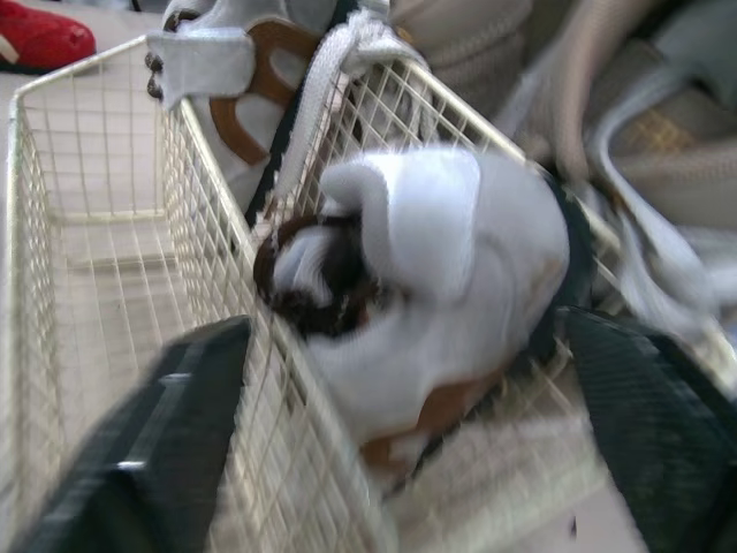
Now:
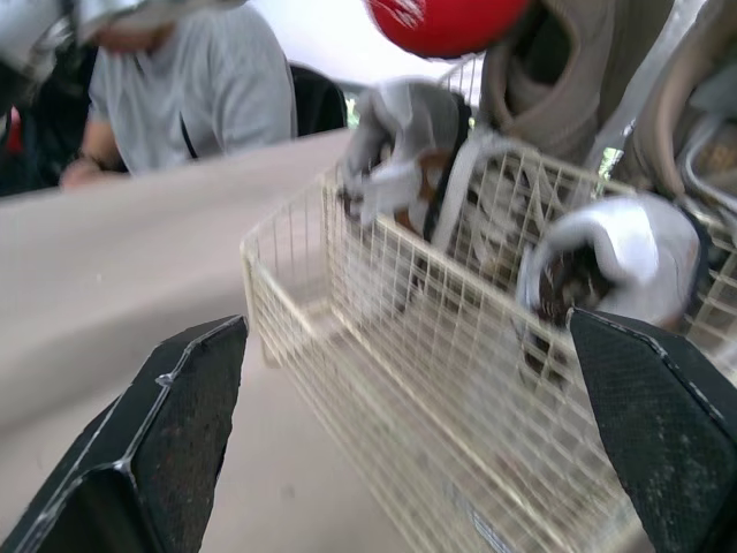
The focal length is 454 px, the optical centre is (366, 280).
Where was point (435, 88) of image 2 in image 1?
out of view
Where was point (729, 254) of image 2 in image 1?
[613, 290]
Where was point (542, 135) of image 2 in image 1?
[438, 42]
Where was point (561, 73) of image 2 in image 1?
out of view
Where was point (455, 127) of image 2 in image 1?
[330, 2]
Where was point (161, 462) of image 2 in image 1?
on the gripper
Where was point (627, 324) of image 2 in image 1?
on the gripper
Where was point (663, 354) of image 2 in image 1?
on the gripper
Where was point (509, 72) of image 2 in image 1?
out of view
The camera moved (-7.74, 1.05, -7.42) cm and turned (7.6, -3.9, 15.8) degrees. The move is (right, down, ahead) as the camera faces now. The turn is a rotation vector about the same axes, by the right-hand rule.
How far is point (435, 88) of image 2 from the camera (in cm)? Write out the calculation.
Match in image 1: out of view, so can't triangulate
Depth by eye ≈ 25.0 cm
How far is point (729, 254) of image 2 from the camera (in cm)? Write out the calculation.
Match in image 1: (613, 290)
Lens distortion: too large to triangulate
Depth by eye ≈ 17.5 cm
